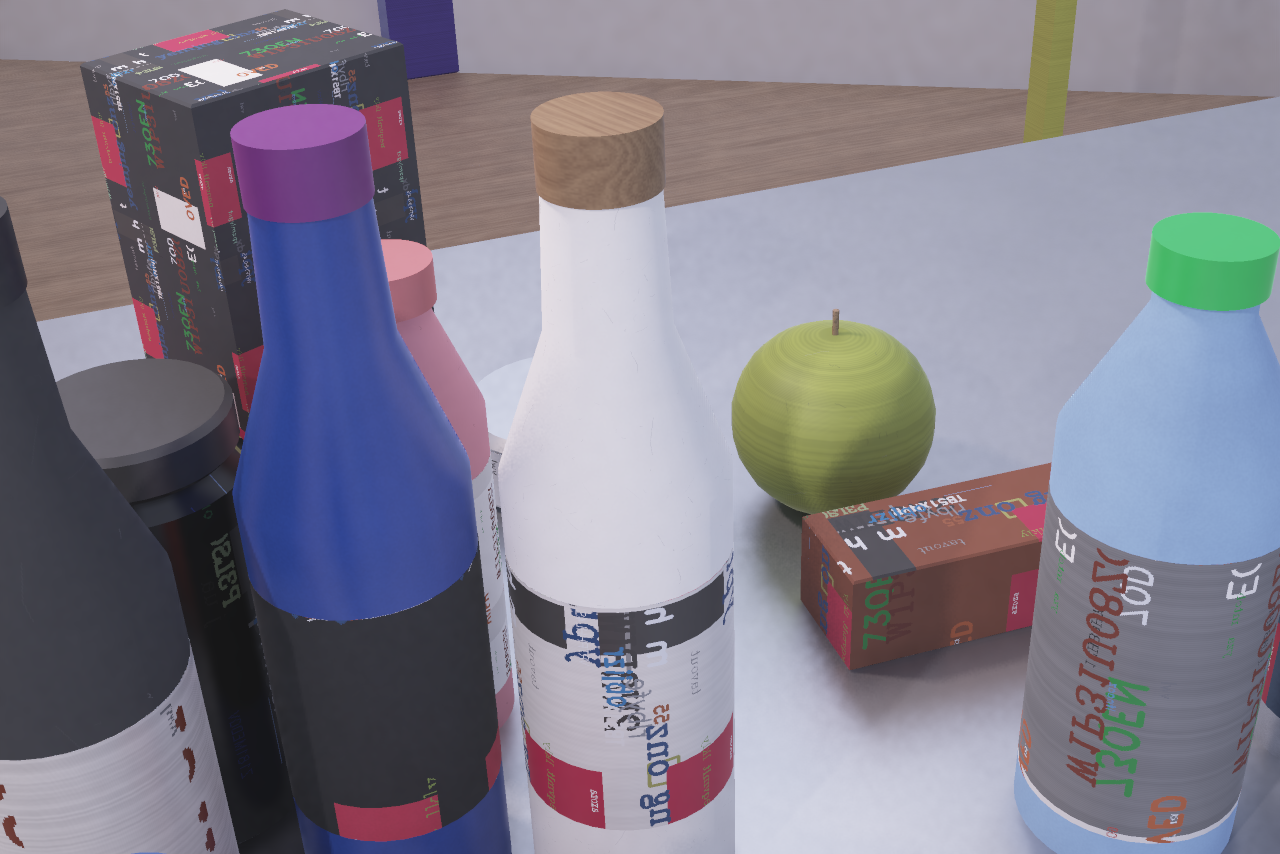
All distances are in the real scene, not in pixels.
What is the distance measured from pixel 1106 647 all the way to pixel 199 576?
0.245 meters

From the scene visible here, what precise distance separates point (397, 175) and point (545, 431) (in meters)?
0.154

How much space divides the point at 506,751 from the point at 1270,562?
0.797 feet

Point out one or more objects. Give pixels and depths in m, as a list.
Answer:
- bottle (1160, 562): 0.393 m

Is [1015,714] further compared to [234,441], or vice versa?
[1015,714]

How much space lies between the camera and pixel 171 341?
498 millimetres

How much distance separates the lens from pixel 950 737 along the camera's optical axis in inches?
19.80

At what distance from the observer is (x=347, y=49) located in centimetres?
46.9

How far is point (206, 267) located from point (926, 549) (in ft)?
0.831

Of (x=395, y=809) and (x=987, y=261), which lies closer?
(x=395, y=809)

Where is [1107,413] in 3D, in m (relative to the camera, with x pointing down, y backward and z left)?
(-0.003, -0.395, -0.119)

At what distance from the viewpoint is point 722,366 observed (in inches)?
28.58

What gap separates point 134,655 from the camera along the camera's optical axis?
13.53 inches

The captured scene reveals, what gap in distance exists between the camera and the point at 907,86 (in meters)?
3.367

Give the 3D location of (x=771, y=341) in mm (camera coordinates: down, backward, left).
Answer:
(-33, -602, -51)

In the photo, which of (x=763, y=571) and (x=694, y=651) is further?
(x=763, y=571)

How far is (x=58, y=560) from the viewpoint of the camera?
32.9 cm

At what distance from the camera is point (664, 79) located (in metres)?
3.468
